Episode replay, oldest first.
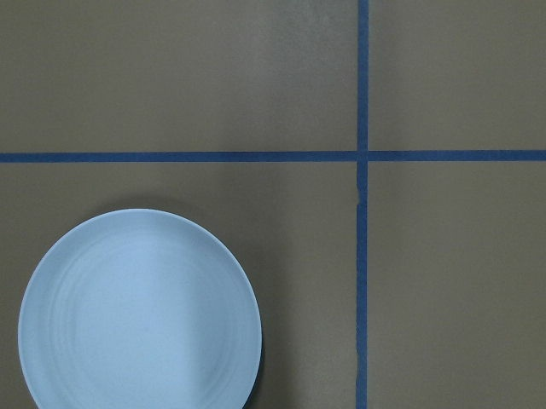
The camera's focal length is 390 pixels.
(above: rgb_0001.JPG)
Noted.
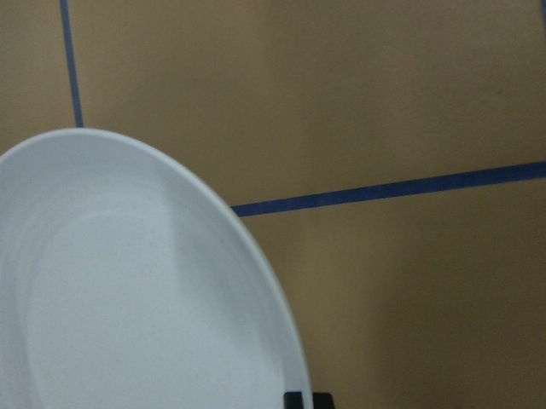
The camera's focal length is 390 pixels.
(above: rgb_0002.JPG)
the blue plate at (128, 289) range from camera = 18.5 centimeters
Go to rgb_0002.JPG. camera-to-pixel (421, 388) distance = 26.5 centimeters
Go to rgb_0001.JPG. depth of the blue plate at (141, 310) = 38.2 centimeters
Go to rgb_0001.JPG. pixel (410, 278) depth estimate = 36.5 centimeters
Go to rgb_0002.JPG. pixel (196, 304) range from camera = 17.5 centimeters
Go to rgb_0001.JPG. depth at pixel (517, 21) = 37.1 centimeters
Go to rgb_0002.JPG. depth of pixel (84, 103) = 37.7 centimeters
